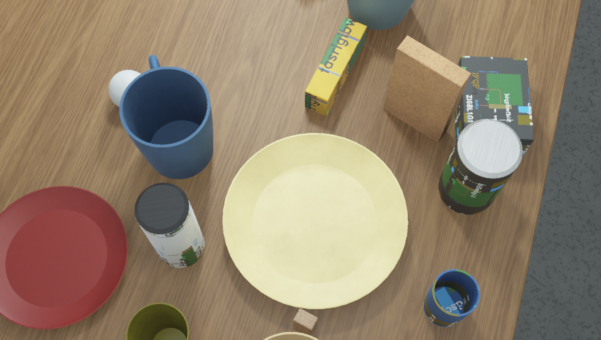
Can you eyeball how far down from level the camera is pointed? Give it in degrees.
68
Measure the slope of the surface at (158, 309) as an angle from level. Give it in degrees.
83
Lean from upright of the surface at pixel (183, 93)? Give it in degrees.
4
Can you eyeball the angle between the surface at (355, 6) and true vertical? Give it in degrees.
10
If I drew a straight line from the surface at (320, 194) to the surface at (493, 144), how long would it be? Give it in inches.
8.2
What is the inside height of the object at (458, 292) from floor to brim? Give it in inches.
2.4
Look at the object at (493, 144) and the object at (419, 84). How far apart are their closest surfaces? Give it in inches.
1.3
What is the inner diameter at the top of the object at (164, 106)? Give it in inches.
3.5
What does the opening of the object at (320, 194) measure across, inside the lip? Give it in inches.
8.0
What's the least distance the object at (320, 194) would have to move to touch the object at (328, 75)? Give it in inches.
1.4
